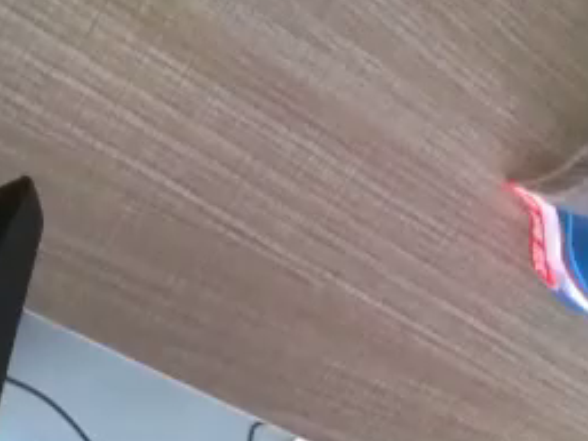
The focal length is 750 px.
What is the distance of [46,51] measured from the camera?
9.36 inches

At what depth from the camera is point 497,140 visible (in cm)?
27.6

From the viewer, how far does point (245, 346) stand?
0.932 feet

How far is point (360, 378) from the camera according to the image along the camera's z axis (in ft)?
0.974

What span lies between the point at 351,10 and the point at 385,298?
10.8 centimetres

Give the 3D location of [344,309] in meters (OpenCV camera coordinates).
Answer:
(0.019, 0.034, 0.286)

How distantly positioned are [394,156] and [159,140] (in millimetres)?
84

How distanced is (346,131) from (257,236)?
1.94 inches

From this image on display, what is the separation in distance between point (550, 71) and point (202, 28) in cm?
12.5

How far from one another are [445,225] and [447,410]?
82mm

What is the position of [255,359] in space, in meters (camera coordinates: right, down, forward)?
(-0.015, 0.054, 0.287)

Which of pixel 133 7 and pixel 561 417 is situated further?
pixel 561 417

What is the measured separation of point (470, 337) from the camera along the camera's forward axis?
0.301 metres

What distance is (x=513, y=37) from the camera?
264 millimetres

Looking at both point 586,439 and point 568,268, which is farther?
point 586,439

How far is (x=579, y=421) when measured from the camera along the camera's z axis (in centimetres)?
32.5

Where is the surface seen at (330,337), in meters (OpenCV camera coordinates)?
(0.014, 0.045, 0.289)

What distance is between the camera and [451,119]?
0.886 feet

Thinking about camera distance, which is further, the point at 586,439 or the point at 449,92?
the point at 586,439

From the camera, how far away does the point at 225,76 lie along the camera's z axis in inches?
9.86
